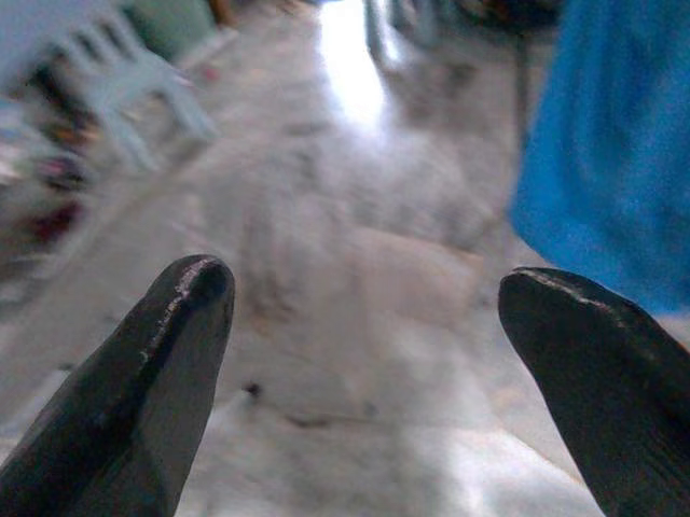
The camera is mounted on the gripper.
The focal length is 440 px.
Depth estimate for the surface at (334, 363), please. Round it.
That's 88 centimetres.

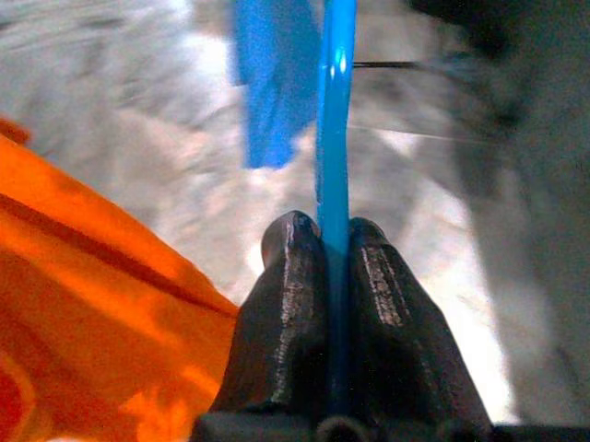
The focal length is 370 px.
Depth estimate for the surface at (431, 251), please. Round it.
That's 83 centimetres.

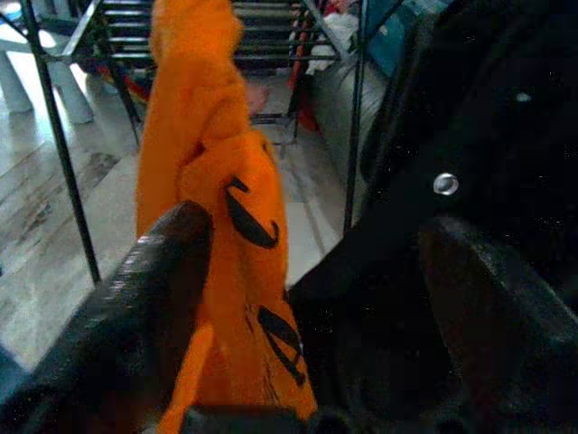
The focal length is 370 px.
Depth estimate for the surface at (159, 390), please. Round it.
That's 6 centimetres.

